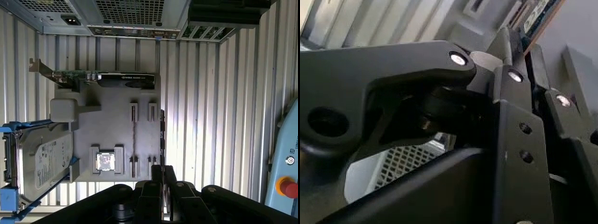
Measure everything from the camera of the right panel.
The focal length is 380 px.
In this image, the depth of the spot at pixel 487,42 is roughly 0.369 m.
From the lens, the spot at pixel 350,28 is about 0.385 m away.
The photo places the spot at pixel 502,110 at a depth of 0.094 m.
